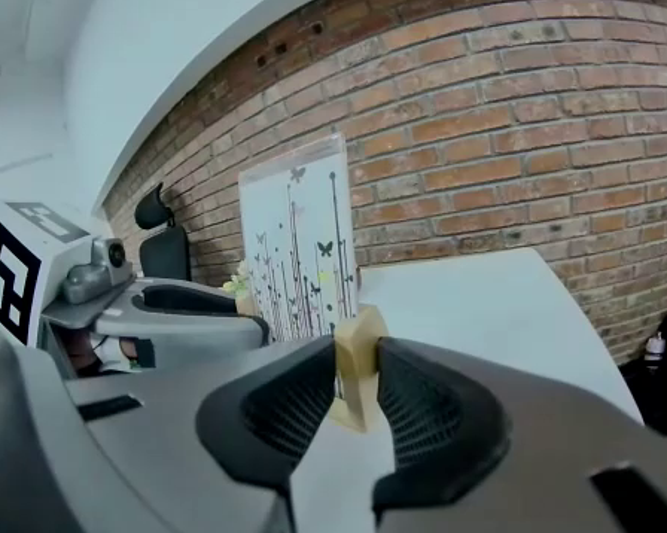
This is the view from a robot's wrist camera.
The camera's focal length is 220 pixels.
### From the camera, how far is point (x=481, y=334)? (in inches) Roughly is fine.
The camera is 10 in from point (x=481, y=334).

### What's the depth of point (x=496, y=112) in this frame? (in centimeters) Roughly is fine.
I'd say 33 cm.

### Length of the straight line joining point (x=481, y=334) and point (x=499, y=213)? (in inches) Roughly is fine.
Around 13 in, point to point.

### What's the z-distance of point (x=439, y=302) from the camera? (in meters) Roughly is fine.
Maybe 0.35 m.

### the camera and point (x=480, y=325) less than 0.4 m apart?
yes

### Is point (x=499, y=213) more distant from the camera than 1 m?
no

